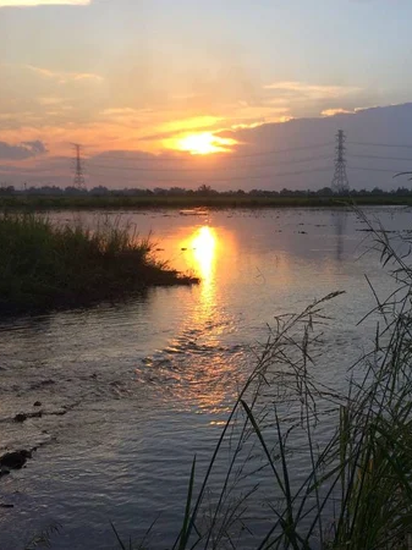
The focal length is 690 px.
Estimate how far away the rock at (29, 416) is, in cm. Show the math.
Edges: (13, 418), (42, 415)
Actual size ≈ 32.6 cm
Apparent size = √((42 - 13)² + (418 - 415)²) = 29 px
Distance = focal length · actual size / apparent size = 690 · 32.6 / 29 = 775.7 cm
